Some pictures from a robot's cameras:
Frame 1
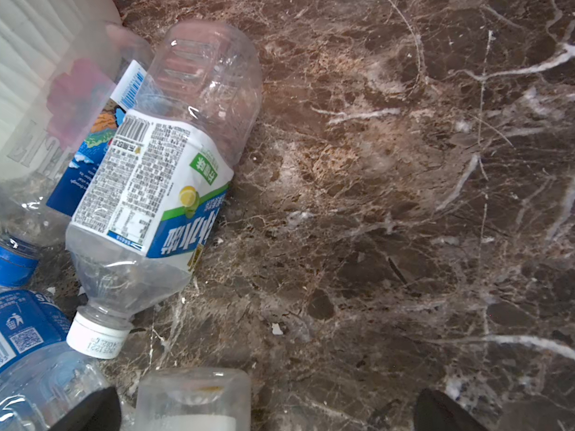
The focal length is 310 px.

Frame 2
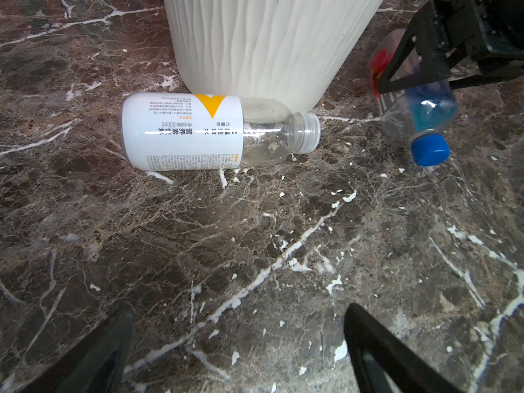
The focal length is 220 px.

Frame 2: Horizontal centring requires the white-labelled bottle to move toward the right.
